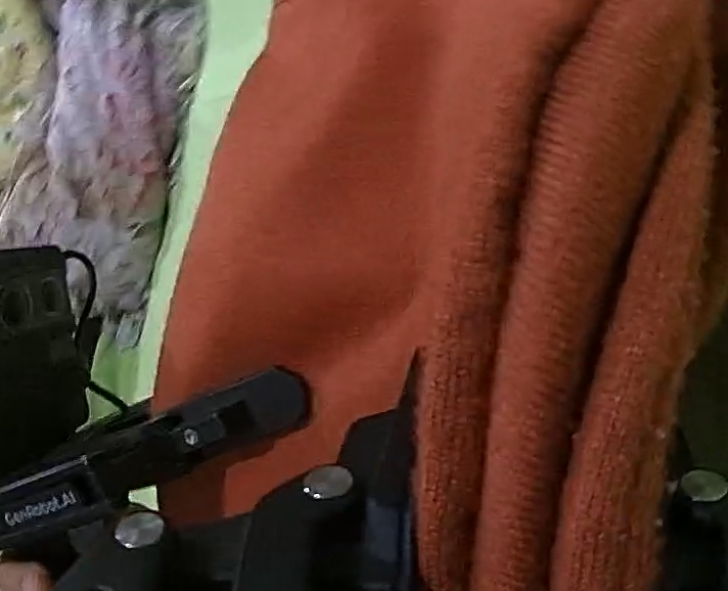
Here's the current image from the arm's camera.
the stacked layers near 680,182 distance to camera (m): 0.07
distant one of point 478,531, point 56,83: point 56,83
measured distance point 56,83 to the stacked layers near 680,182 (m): 0.78
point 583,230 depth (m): 0.07
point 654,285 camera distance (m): 0.07
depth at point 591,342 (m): 0.08
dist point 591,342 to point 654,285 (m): 0.01
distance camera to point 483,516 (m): 0.08
